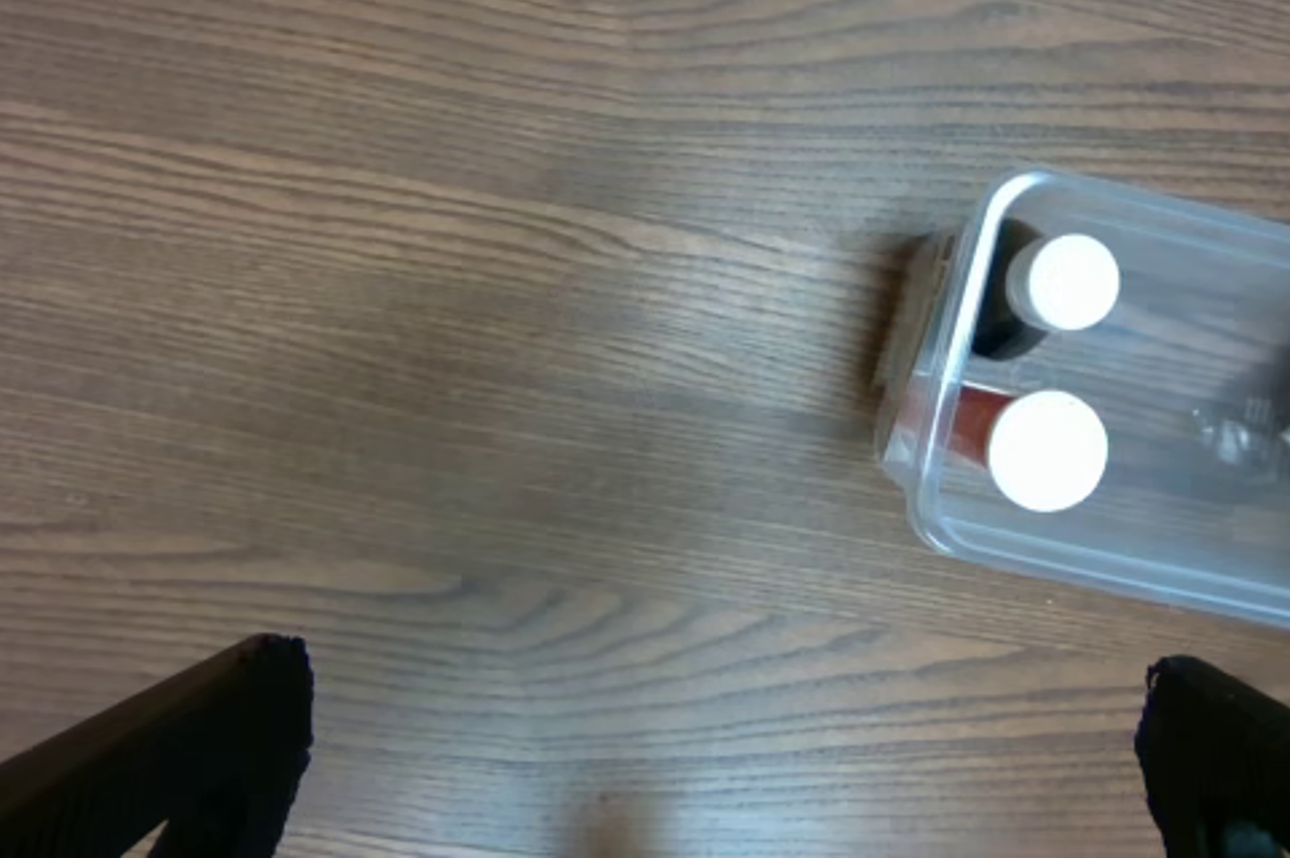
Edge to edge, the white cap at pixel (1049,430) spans thirty-four millimetres.
